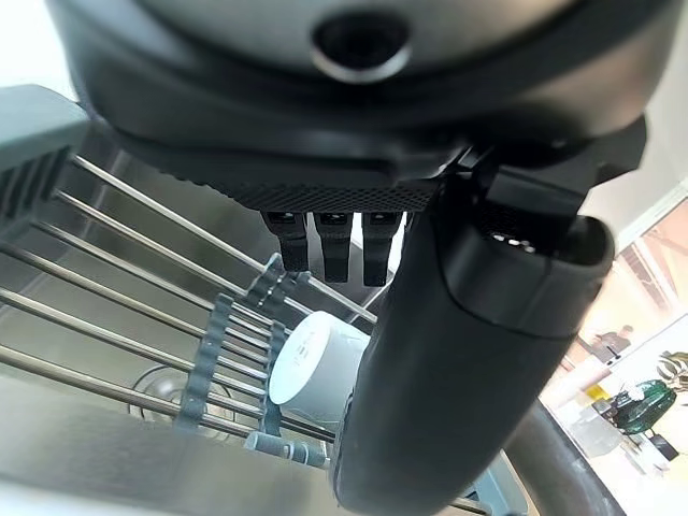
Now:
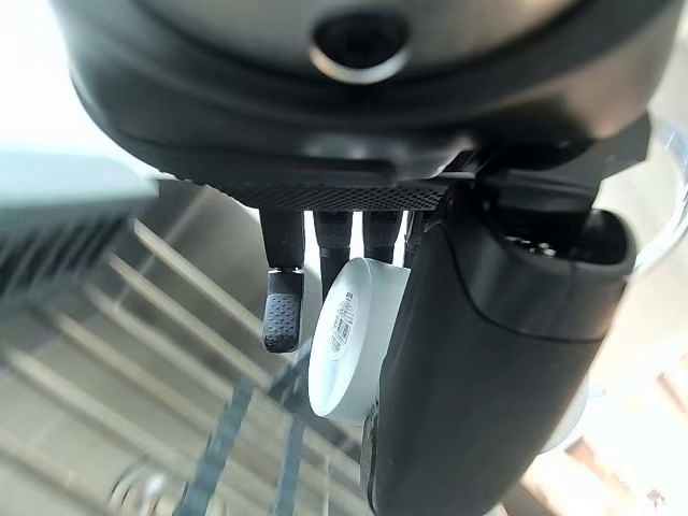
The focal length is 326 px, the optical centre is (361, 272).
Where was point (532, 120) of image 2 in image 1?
on the gripper
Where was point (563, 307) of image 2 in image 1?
on the gripper
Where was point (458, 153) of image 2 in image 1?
on the gripper
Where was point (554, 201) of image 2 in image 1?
on the gripper
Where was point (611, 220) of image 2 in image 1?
on the gripper
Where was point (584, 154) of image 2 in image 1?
on the gripper
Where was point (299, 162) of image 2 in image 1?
on the gripper
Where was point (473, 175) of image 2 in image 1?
on the gripper
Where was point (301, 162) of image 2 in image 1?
on the gripper
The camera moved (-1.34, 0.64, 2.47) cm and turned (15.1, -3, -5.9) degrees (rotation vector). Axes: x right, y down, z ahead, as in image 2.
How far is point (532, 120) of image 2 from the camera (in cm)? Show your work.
Match in image 1: it moves with the camera, so can't triangulate
Depth by eye ≈ 4.5 cm
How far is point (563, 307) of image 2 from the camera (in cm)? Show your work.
Match in image 1: it moves with the camera, so can't triangulate
Depth by eye ≈ 5.0 cm
